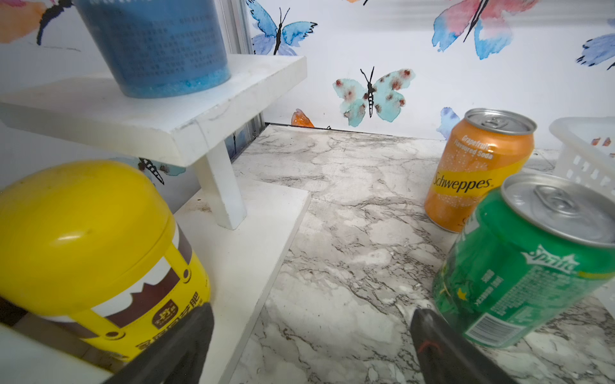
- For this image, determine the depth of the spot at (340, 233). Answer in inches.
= 9.9
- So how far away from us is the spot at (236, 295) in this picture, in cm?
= 18.7
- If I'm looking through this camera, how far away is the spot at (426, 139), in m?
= 0.419
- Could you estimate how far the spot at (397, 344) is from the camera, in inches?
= 6.6
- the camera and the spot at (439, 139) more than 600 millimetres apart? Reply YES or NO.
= NO
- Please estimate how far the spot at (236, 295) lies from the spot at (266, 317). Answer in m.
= 0.031
